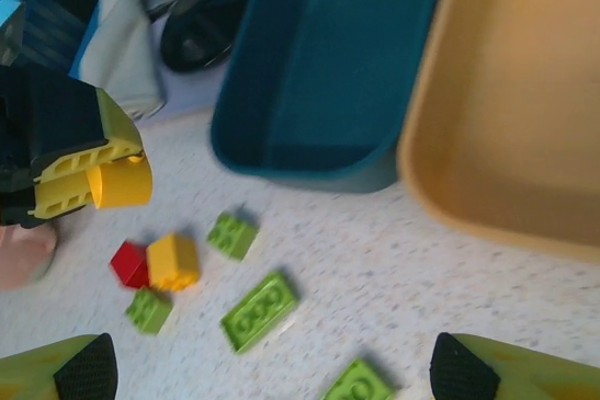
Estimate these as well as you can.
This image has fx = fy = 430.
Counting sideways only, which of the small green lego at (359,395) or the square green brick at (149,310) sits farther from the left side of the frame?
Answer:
the small green lego
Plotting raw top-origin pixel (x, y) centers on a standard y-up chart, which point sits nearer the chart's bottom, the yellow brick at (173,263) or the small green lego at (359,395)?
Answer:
the yellow brick
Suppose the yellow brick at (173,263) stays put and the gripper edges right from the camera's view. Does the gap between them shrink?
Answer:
no
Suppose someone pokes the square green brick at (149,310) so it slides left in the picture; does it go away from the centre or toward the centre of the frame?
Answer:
away from the centre
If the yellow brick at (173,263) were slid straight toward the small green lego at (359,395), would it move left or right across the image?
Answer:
right
